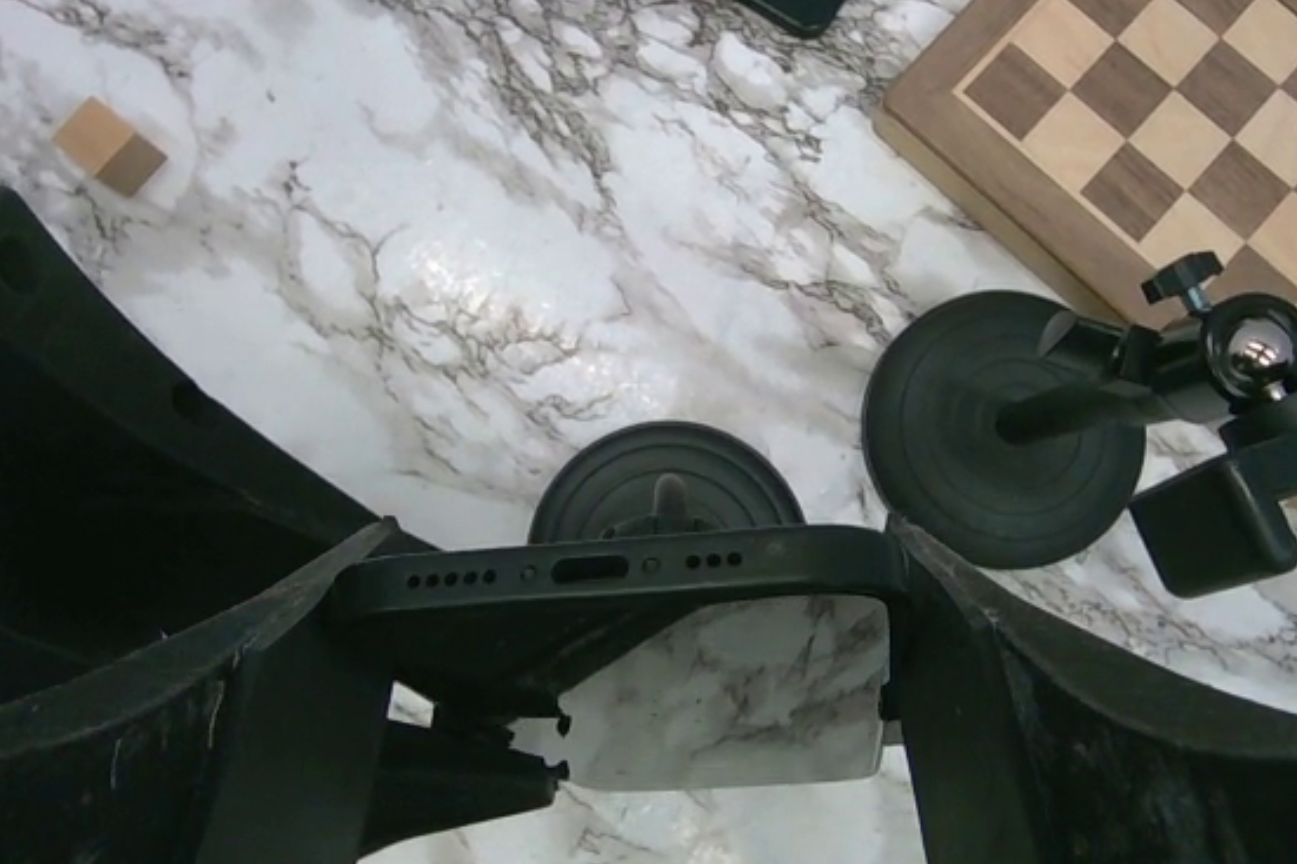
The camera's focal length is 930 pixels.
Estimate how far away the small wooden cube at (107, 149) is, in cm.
36.9
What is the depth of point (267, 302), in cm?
38.6
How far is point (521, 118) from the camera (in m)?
0.395
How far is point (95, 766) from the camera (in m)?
0.070
